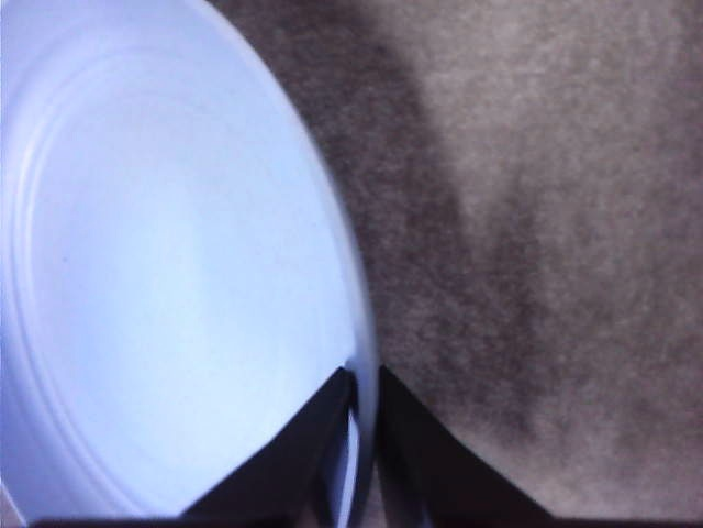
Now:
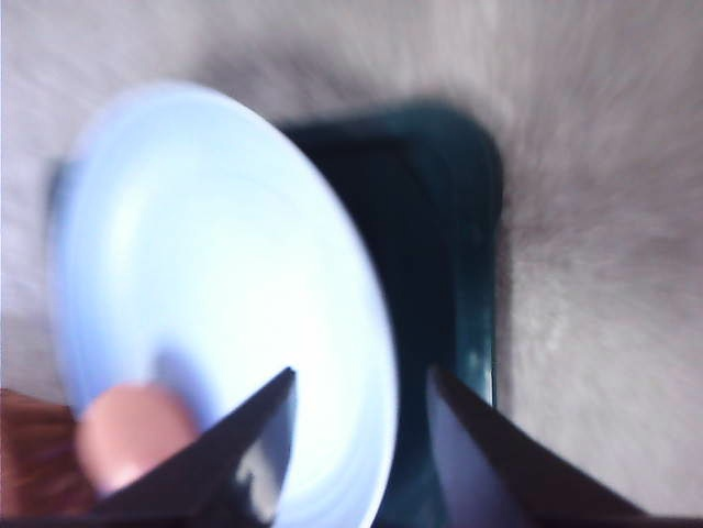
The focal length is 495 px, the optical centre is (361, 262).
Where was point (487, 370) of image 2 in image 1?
out of view
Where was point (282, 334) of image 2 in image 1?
out of view
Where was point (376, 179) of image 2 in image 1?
out of view
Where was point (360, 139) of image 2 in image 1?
out of view
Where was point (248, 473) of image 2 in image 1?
on the gripper
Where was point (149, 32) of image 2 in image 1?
out of view
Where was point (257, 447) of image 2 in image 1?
on the gripper
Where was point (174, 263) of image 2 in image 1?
out of view
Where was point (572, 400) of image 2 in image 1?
out of view
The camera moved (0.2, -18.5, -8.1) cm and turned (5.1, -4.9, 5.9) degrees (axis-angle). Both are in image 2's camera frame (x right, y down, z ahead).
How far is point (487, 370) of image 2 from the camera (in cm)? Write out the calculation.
In image 1: out of view, so can't triangulate
Depth ~ 15.6 cm
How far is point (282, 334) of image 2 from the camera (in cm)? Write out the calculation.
In image 1: out of view, so can't triangulate
Depth ~ 20.3 cm
